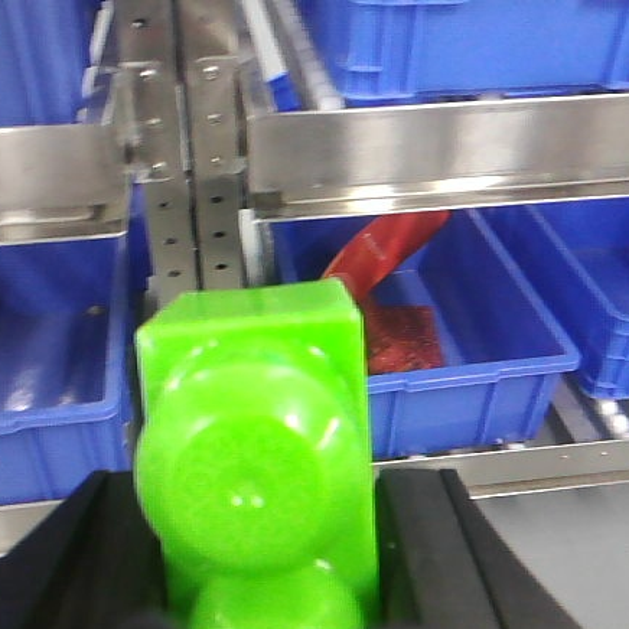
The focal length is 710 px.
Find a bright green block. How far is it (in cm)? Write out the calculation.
Pixel: (254, 462)
Edges: (138, 486), (369, 469)
Size in pixels = sqrt((369 - 138)^2 + (486 - 469)^2) = 232 px
Physical size: about 3.0 cm
Depth = focal length * physical size / size in pixels = 710 * 3.0 / 232 = 9.2 cm
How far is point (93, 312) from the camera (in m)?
1.299
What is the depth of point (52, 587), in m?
0.082
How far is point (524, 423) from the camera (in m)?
1.081
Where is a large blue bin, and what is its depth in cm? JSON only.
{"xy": [391, 51], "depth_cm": 65.1}
